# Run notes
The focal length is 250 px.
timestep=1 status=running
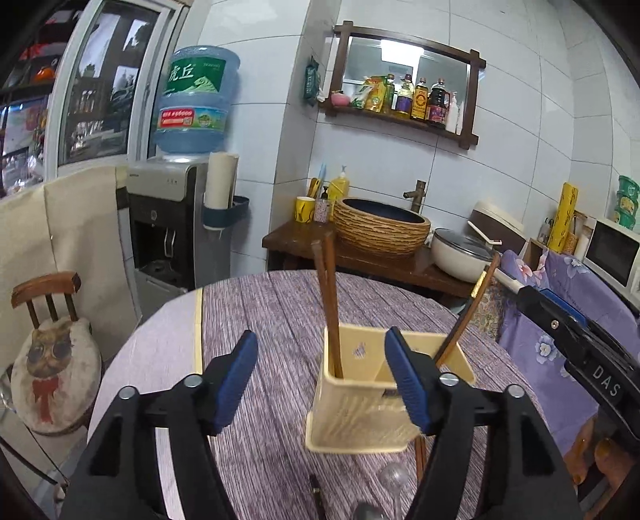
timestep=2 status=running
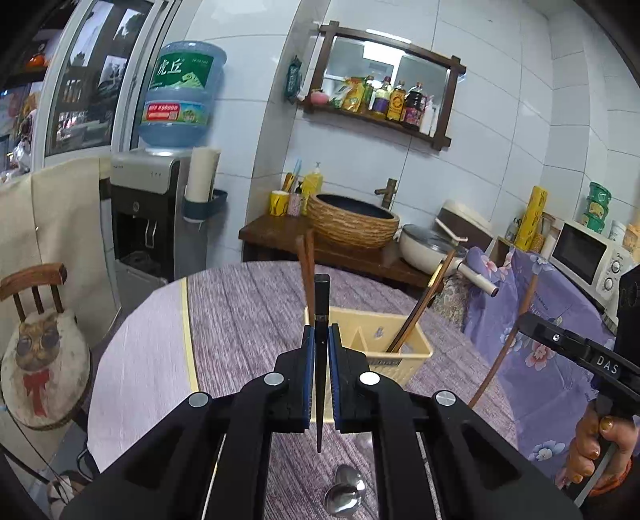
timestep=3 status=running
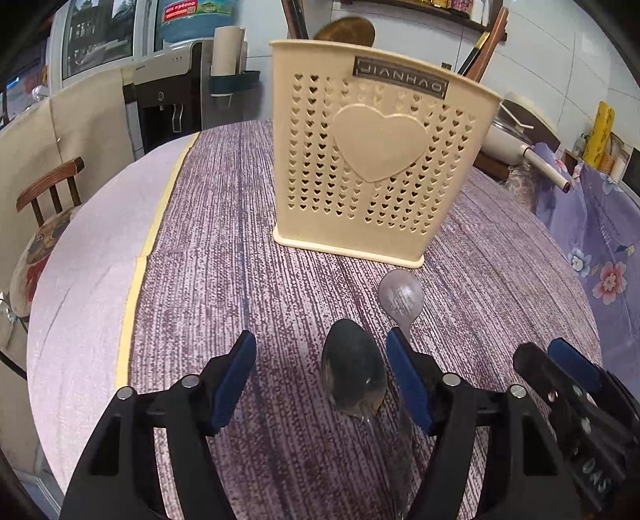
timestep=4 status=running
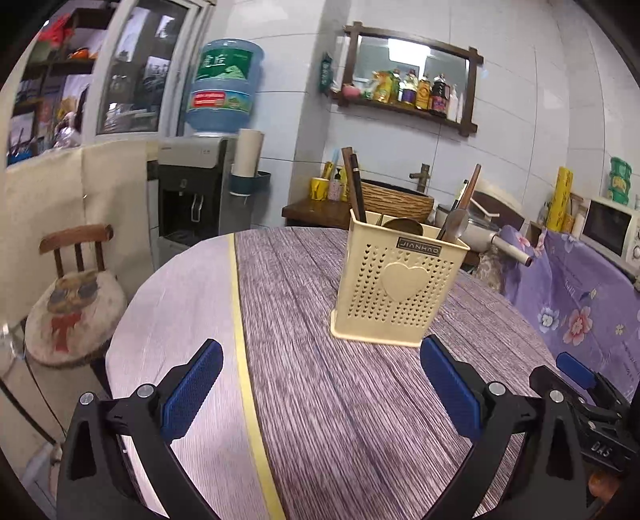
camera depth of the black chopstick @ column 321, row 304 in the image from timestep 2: 11.9 centimetres
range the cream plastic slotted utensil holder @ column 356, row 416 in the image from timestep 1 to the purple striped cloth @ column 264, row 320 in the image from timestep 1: 28.7 centimetres
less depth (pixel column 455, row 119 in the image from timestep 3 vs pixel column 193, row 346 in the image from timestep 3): pixel column 455, row 119 in the image from timestep 3
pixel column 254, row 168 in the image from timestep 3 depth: 29.1 centimetres
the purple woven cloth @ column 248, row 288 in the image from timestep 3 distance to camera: 16.7 centimetres
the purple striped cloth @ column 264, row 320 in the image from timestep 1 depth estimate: 43.8 centimetres
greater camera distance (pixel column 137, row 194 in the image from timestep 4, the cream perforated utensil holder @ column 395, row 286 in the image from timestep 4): pixel column 137, row 194 in the image from timestep 4
